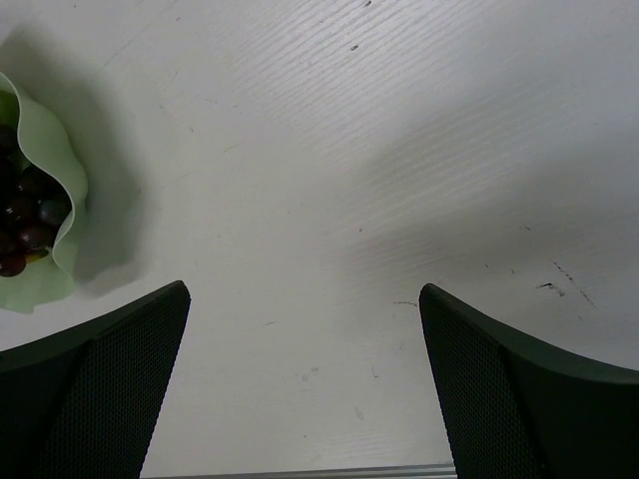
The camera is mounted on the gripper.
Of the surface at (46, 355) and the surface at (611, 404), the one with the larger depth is the surface at (46, 355).
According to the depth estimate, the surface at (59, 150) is 266 mm from the camera.
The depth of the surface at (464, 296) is 240 mm.
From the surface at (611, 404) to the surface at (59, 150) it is 318 mm.
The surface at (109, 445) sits 94 mm from the camera.
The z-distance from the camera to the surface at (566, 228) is 204 mm.
